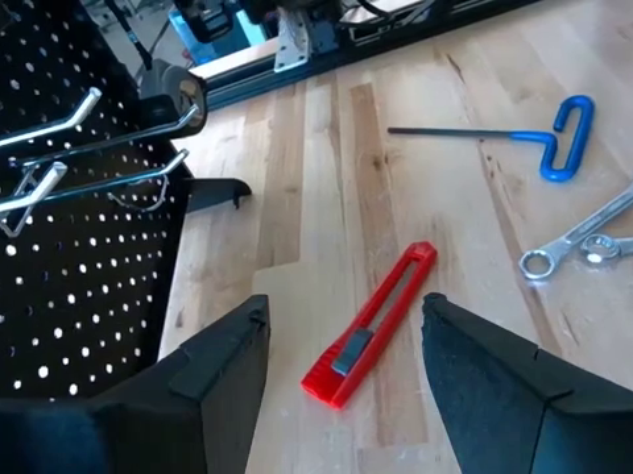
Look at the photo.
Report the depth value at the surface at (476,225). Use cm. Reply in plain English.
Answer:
The surface at (476,225) sits about 33.9 centimeters away.
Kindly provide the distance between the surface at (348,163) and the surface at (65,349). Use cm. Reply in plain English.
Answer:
Roughly 30.2 centimeters in a straight line.
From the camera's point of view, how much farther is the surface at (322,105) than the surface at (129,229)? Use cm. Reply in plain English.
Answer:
Depth difference is 17.7 centimeters.
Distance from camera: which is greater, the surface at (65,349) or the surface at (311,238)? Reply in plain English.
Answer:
The surface at (311,238) is deeper.
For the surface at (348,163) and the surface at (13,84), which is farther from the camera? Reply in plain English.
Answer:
The surface at (348,163).
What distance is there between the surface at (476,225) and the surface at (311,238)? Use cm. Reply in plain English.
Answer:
14.2 centimeters
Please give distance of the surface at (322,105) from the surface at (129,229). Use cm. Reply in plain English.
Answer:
About 29.0 centimeters.
